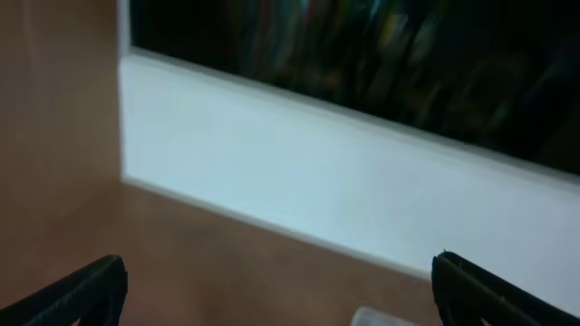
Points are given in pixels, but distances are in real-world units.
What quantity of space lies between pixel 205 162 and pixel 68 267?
0.38 meters

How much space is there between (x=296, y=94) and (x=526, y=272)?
770 mm

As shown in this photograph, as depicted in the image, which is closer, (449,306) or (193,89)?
(449,306)

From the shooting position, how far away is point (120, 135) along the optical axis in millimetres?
827

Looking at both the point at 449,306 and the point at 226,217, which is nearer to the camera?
the point at 449,306

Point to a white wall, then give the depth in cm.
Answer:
[316,181], 76.4 cm

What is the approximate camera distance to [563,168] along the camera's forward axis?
2.195 feet

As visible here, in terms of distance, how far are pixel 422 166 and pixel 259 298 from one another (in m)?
0.49

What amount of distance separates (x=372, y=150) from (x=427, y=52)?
0.789 feet

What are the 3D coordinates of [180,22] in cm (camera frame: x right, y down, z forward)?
(-26.3, -33.5, 68.9)

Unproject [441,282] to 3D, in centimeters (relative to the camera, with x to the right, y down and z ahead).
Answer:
(4.1, 3.2, 8.0)

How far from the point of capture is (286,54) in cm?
67.5

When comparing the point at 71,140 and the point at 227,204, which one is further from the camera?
the point at 227,204

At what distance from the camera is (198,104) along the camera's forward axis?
740 millimetres

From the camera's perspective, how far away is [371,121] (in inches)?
27.11

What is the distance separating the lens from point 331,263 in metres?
0.81

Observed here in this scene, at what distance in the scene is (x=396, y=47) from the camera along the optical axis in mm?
625

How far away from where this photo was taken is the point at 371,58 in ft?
2.11
